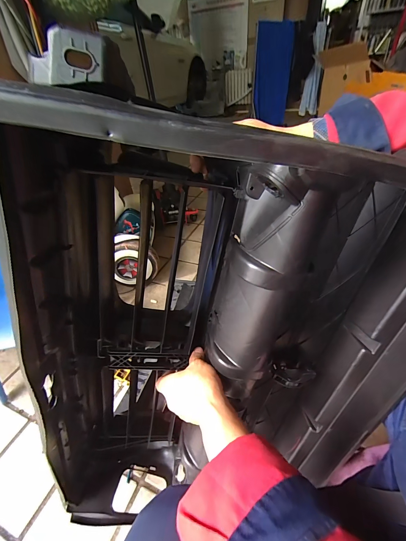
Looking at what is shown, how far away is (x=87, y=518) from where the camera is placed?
0.540 m

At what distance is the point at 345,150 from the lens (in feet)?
0.596

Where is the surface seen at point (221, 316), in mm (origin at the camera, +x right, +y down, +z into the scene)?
(27, 68, 378)

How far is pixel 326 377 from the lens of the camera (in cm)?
50.5

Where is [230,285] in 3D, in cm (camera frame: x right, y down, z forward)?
(3.8, 2.1, 35.1)

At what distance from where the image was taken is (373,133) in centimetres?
28.1

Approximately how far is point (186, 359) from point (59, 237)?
0.961 ft

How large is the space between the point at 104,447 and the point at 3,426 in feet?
1.549

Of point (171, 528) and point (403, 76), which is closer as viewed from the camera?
point (171, 528)

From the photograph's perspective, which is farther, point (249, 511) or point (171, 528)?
point (171, 528)

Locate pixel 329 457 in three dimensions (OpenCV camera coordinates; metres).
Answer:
(0.351, 0.517, 0.704)

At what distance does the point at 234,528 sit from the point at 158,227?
1749mm

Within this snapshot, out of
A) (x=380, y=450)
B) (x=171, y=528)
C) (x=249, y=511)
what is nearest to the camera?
(x=249, y=511)

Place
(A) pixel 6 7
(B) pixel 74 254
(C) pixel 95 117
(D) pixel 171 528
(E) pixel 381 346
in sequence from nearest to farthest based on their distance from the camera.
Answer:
(C) pixel 95 117 → (D) pixel 171 528 → (B) pixel 74 254 → (E) pixel 381 346 → (A) pixel 6 7

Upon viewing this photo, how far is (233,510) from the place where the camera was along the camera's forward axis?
0.705 feet

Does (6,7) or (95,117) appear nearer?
(95,117)

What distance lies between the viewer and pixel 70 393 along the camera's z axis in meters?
0.442

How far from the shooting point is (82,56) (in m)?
0.202

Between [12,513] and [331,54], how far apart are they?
9.706 feet

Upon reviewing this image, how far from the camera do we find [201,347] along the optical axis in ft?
1.516

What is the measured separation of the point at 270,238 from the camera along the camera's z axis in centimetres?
28.0

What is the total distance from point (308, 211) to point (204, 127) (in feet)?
0.450

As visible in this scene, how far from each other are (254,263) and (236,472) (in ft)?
0.691
